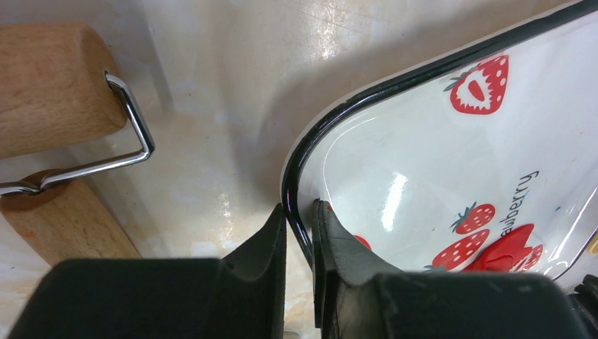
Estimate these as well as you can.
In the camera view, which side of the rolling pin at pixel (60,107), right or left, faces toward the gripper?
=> Right
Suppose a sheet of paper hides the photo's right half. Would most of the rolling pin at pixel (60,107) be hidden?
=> No
